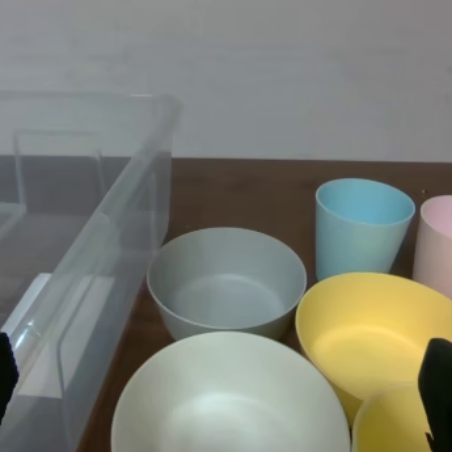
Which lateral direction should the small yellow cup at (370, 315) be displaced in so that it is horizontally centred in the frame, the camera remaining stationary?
left
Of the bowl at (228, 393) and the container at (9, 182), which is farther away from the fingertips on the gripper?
the container
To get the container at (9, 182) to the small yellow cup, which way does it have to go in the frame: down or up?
down
